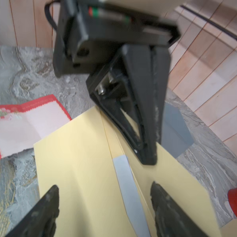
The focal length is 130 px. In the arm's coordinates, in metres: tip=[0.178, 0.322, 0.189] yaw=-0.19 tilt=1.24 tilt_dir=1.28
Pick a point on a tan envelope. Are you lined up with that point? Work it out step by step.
Tan envelope: pixel (81, 174)
Going straight down, the gripper lands at: (98, 202)
Gap right in the picture: about -0.017 m
Gap up in the picture: about 0.024 m
Picture right, in the arm's axes = (cos(yaw), sin(yaw)) = (cos(-0.19), sin(-0.19)) = (0.982, -0.189)
Picture up, in the arm's axes = (-sin(yaw), cos(yaw)) = (0.189, 0.982)
Move = gap right * picture right + gap up * picture up = -0.017 * (0.982, -0.189) + 0.024 * (0.189, 0.982) = (-0.012, 0.027) m
Target = tip + move = (0.178, 0.322) + (-0.012, 0.027) = (0.166, 0.349) m
Distance to move = sqrt((-0.012)^2 + 0.027^2) = 0.030 m
Lined up (within 0.02 m)? 0.030 >= 0.02, so no
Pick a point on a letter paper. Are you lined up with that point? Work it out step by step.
Letter paper: pixel (17, 126)
Going straight down, the gripper lands at: (98, 202)
Gap right in the picture: about -0.151 m
Gap up in the picture: about 0.148 m
Picture right, in the arm's axes = (cos(yaw), sin(yaw)) = (cos(-0.19), sin(-0.19)) = (0.982, -0.189)
Picture up, in the arm's axes = (-sin(yaw), cos(yaw)) = (0.189, 0.982)
Move = gap right * picture right + gap up * picture up = -0.151 * (0.982, -0.189) + 0.148 * (0.189, 0.982) = (-0.120, 0.174) m
Target = tip + move = (0.178, 0.322) + (-0.120, 0.174) = (0.058, 0.496) m
Distance to move = sqrt((-0.120)^2 + 0.174^2) = 0.211 m
Lined up (within 0.02 m)? 0.211 >= 0.02, so no
